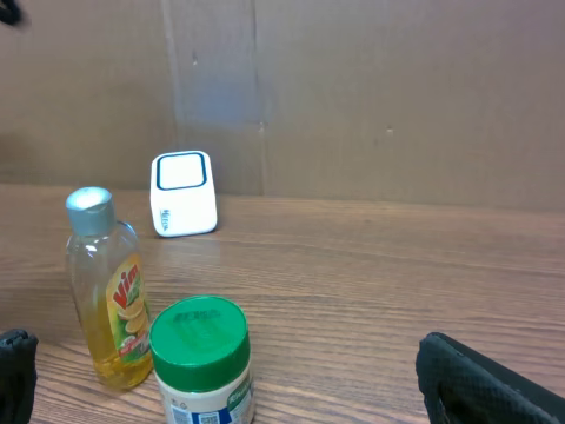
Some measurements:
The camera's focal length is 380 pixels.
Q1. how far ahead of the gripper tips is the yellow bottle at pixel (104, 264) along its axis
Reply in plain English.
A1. Counting only the direction the gripper points, the yellow bottle at pixel (104, 264) is ahead of the jaw tips by 15.6 centimetres.

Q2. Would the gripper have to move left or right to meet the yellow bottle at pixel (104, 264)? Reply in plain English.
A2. The side of the gripper that the yellow bottle at pixel (104, 264) is on is the left.

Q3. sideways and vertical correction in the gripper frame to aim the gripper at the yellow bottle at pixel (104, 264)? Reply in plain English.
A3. The in-plane displacement from the gripper axis to the yellow bottle at pixel (104, 264) amounts to 9.3 centimetres to the left and 7.5 centimetres down.

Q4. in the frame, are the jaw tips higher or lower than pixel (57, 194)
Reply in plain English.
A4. In the frame, the jaw tips appear lower than pixel (57, 194).

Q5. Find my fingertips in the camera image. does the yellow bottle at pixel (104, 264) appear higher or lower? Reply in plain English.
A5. In the camera image, the yellow bottle at pixel (104, 264) appears higher than the fingertips.

